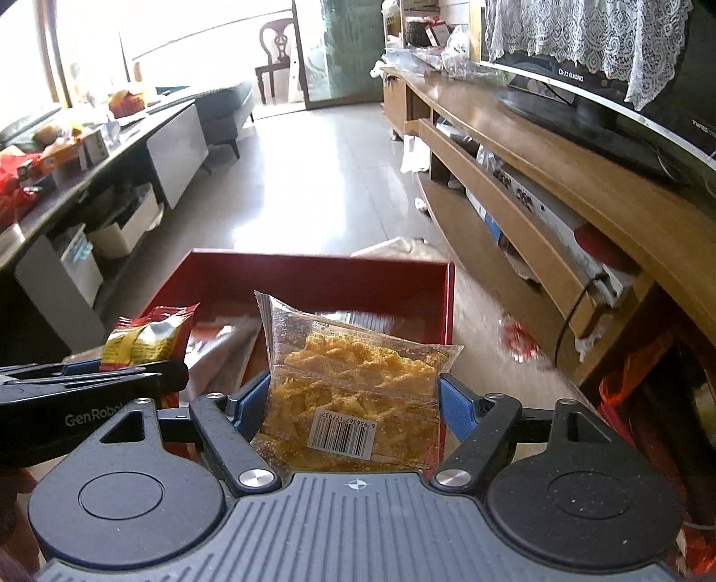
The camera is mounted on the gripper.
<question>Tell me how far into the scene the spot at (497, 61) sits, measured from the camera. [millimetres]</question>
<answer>627</answer>
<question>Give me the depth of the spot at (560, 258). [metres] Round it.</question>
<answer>0.33</answer>
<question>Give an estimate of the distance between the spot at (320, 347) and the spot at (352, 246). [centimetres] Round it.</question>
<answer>77</answer>
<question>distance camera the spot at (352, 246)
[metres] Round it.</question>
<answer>0.89</answer>
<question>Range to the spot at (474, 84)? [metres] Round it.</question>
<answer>0.79</answer>
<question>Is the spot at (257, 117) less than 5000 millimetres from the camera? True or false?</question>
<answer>true</answer>
